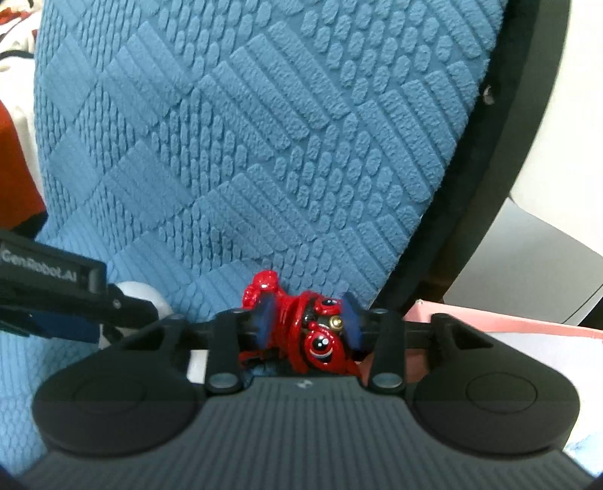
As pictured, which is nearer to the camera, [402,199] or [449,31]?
[449,31]

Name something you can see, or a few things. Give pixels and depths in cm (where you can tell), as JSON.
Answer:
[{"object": "pink-rimmed box", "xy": [490, 324], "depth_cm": 14.4}, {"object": "panda", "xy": [147, 296]}, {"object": "blue mat", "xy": [264, 132], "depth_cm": 14.8}]

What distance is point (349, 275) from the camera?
181mm

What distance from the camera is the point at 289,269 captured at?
20.1 centimetres

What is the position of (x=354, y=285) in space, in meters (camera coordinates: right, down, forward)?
(0.032, 0.032, 0.183)

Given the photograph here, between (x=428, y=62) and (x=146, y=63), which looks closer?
(x=428, y=62)

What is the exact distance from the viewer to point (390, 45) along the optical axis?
106 millimetres

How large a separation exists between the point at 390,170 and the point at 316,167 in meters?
0.04

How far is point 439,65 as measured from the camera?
0.342 feet

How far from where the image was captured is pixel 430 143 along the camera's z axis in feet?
0.41

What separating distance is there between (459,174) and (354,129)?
0.192 ft

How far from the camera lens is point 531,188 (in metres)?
0.11

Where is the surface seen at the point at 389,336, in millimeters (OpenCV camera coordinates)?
(25, 30, 79)

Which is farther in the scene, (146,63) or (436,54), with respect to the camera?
(146,63)

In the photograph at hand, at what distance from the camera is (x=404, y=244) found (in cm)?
15.8

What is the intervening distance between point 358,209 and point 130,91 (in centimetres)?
16.8

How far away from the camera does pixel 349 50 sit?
0.371 feet

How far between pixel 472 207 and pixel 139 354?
5.78 inches
